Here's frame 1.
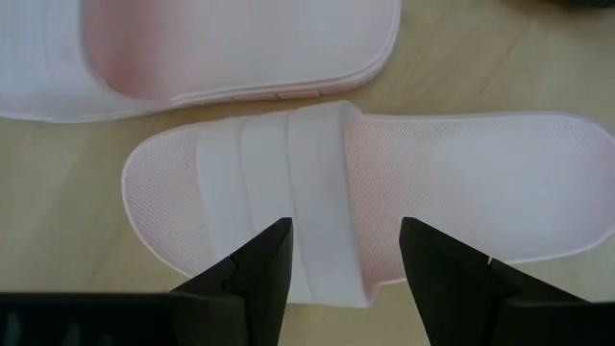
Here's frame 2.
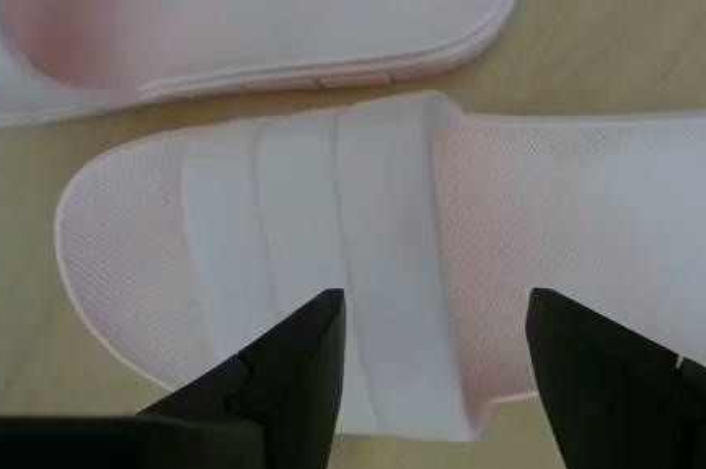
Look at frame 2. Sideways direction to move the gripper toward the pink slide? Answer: right
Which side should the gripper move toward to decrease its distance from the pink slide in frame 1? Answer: right
